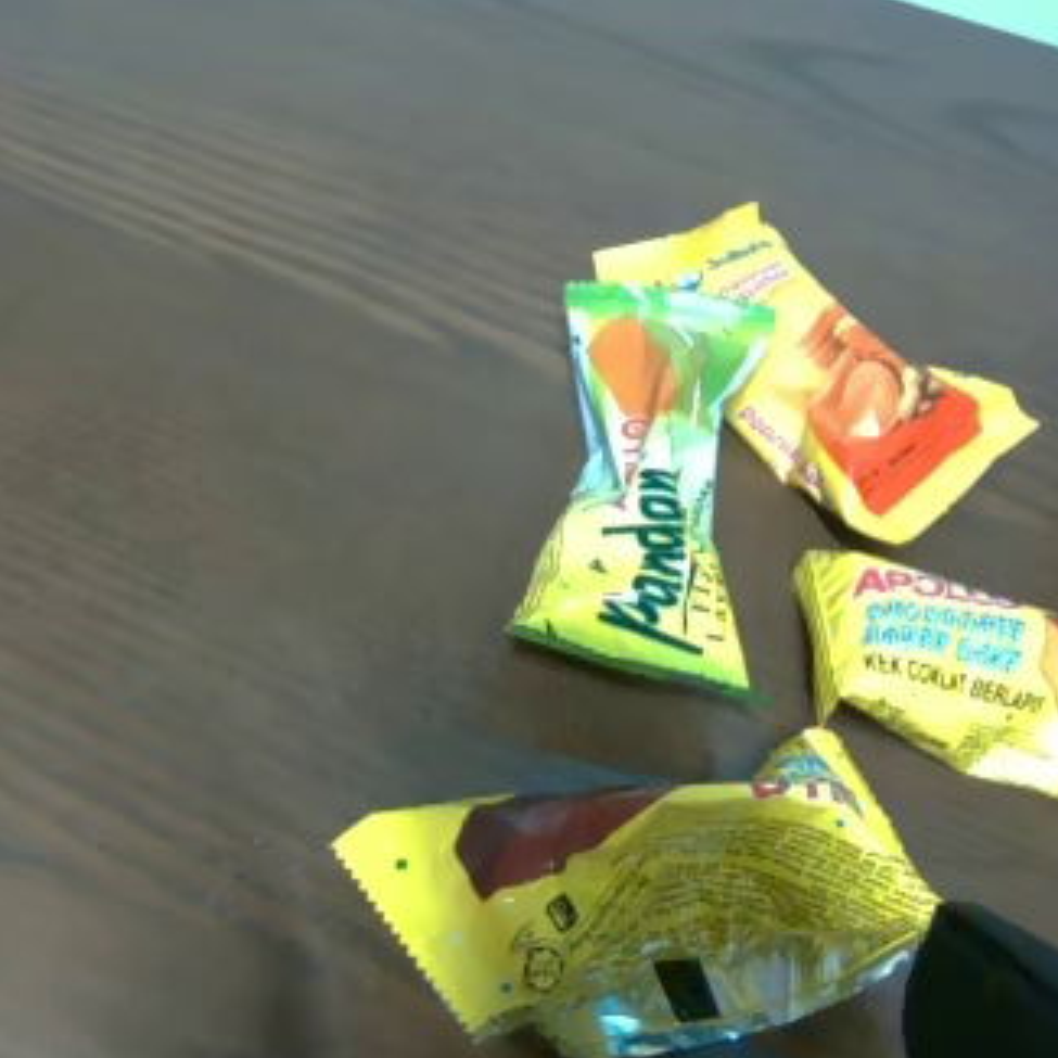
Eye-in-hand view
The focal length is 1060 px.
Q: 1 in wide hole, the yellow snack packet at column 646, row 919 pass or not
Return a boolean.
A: False
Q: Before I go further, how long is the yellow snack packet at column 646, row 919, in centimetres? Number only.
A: 9.2
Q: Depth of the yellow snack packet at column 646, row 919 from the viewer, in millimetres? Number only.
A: 181
